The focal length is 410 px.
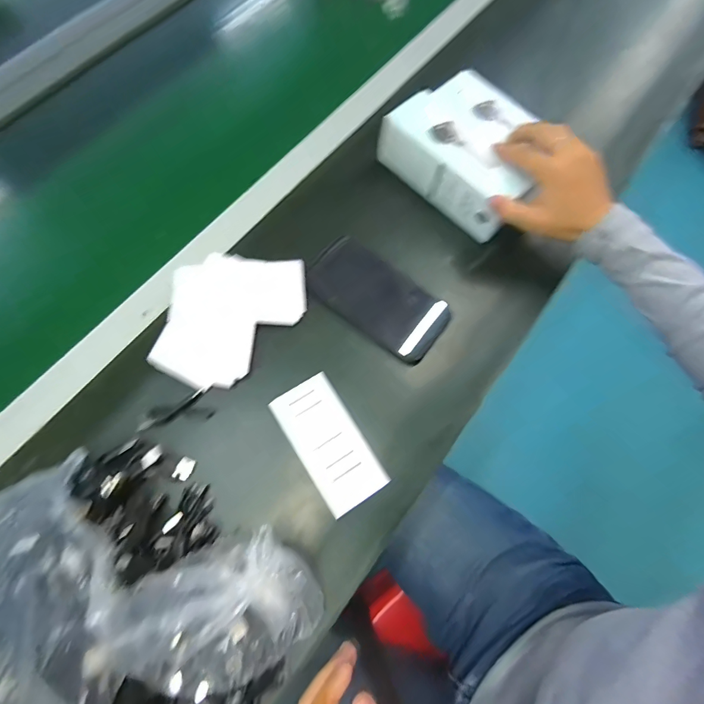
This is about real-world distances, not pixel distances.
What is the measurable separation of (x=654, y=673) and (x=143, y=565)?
1.064 feet

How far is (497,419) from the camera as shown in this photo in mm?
558

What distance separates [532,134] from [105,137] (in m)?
0.682

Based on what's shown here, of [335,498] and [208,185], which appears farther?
[208,185]

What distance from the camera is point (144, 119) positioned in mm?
703

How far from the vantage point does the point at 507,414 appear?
549 millimetres

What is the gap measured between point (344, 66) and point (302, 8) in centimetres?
10.0

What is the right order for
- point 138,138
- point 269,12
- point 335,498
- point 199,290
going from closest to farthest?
point 335,498 → point 199,290 → point 269,12 → point 138,138

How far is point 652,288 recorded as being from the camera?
372 mm

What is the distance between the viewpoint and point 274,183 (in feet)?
1.550

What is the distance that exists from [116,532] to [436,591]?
0.366 metres

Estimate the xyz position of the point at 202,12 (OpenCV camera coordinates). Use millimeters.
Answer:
(-242, -548, 661)

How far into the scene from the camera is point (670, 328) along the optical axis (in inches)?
14.79

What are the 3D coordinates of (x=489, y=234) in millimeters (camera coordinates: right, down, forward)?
(151, -128, 448)

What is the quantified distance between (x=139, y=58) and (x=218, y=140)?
164 millimetres

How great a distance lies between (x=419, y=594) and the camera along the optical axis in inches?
19.87

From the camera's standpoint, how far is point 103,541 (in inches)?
11.46

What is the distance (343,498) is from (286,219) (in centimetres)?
30.0

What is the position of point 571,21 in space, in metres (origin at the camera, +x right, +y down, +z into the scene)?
(0.344, -0.516, 0.637)

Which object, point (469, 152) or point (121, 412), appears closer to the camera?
point (121, 412)

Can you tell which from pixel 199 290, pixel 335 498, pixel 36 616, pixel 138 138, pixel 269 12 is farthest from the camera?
pixel 138 138

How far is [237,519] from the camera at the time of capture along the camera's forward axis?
0.358 metres

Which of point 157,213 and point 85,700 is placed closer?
point 85,700
